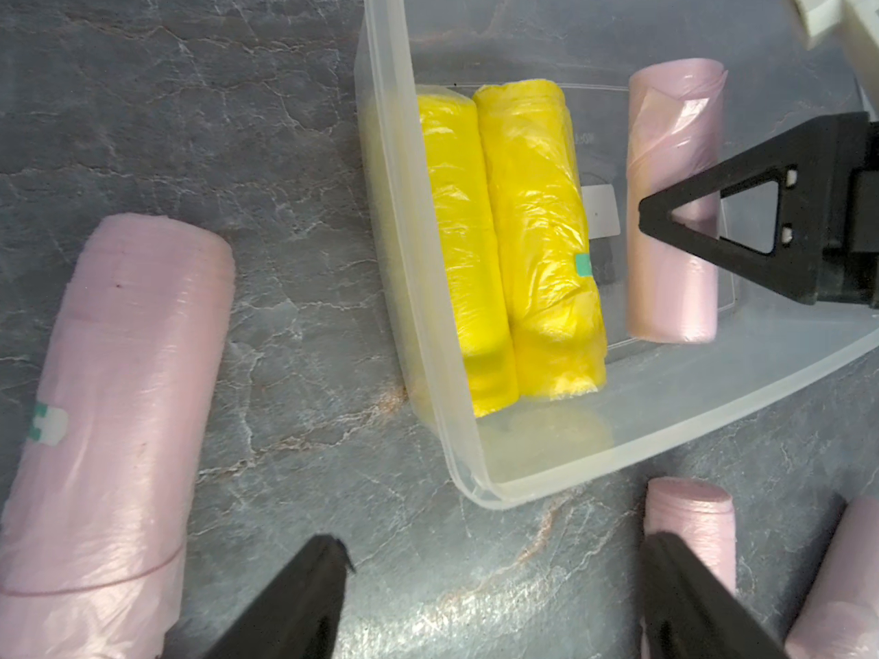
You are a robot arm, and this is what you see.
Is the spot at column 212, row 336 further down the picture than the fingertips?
no
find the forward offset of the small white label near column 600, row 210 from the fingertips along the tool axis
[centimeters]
21.8
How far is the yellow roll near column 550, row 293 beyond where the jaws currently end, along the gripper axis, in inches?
4.9
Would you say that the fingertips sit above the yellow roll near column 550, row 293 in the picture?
no
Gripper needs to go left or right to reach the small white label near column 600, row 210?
right
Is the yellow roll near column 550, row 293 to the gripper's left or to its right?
right
